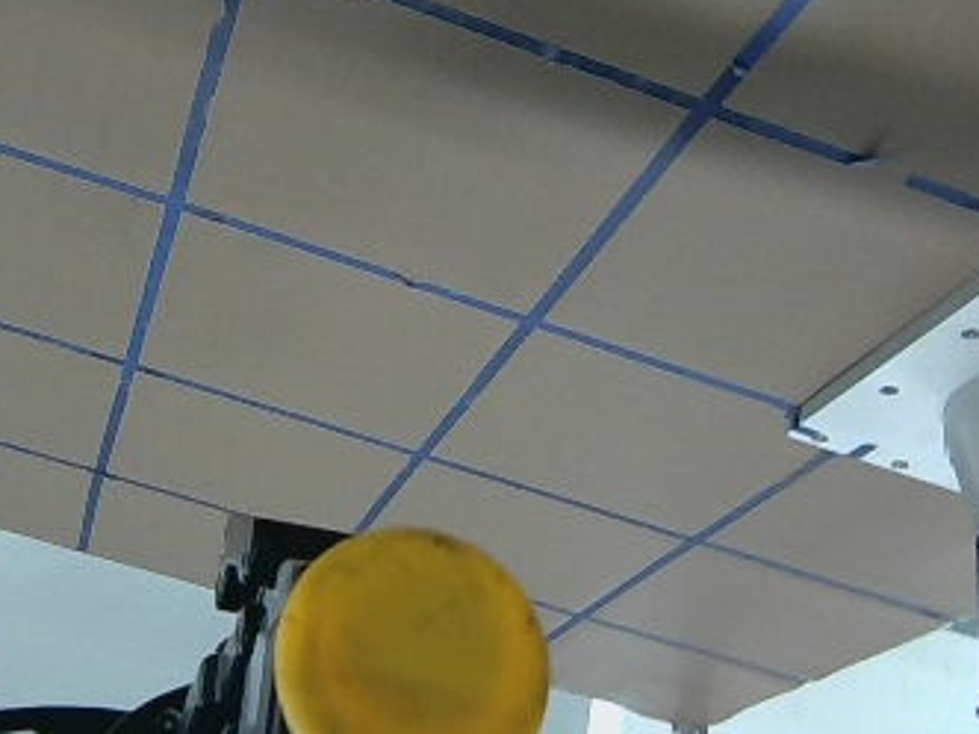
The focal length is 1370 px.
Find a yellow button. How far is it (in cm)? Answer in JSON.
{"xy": [414, 649], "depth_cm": 17.8}
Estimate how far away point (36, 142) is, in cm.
82.1
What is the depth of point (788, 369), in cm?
87.1
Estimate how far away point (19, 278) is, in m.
0.96
